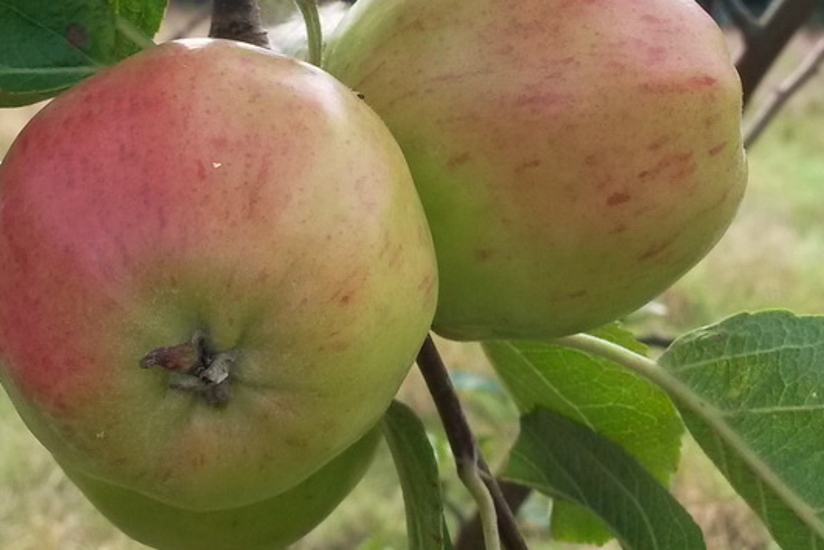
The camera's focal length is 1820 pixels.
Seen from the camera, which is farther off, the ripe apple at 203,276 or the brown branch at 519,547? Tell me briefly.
Looks like the brown branch.
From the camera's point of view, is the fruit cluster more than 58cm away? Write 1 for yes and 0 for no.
0
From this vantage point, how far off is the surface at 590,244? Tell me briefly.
Approximately 28.8cm.
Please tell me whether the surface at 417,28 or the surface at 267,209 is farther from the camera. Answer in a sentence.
The surface at 417,28 is more distant.
